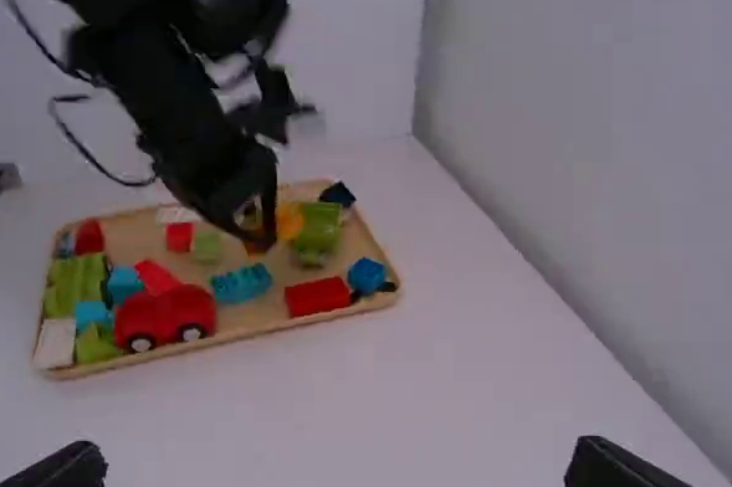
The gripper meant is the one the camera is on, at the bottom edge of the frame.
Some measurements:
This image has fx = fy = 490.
State the lateral offset of the red brick at x=316, y=297 with respect to the gripper tips. Reply in plain English.
Best guess: 0.9 inches left.

Is the red car at x=164, y=318 sitting left or right of the fingertips? Reply in plain English.
The answer is left.

to reach the wooden tray at x=216, y=337 do the jaws go right? (yes/no)
No.

In the approach direction, what's the distance between the fingertips and the red car at x=164, y=318? Reply in plain English.
Approximately 13.2 inches.

What is the fingertip distance to the blue brick at x=366, y=276? Reply in plain English.
16.9 inches in a straight line.

What forward advance puts the fingertips level with the red brick at x=316, y=297? Reply in plain English.
Something like 15.0 inches.

